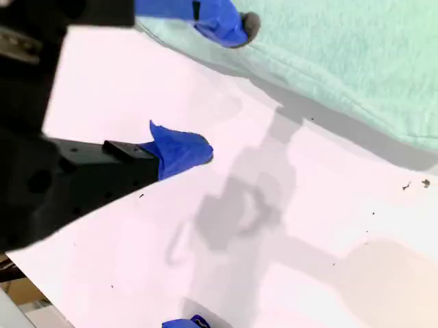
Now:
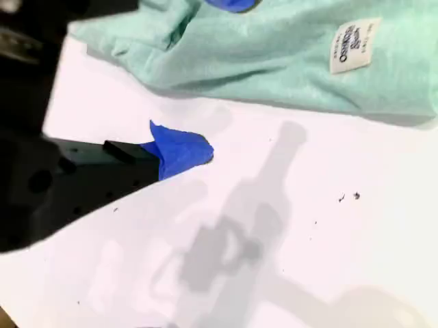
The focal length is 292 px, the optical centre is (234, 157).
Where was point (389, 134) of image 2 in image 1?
out of view
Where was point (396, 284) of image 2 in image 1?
out of view
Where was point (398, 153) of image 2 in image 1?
out of view
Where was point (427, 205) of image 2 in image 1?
out of view
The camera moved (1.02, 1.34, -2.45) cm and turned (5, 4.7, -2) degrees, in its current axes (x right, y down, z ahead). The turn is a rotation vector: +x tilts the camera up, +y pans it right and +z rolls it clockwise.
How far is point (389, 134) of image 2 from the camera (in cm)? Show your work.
Same point in image 1: out of view, so can't triangulate
Depth by eye ≈ 16.0 cm
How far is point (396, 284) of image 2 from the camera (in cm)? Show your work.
Same point in image 1: out of view, so can't triangulate
Depth by eye ≈ 14.2 cm
